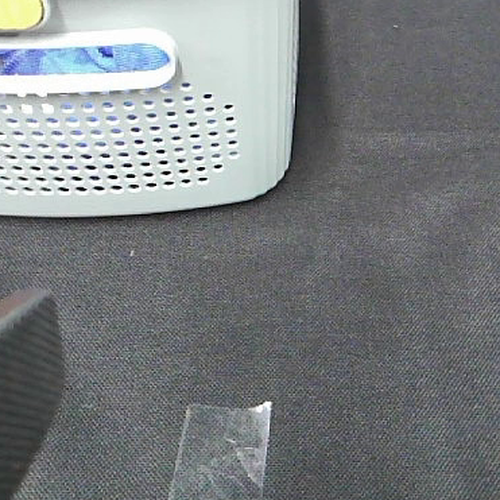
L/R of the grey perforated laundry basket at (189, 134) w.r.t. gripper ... left
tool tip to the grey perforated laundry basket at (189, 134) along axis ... 256 mm
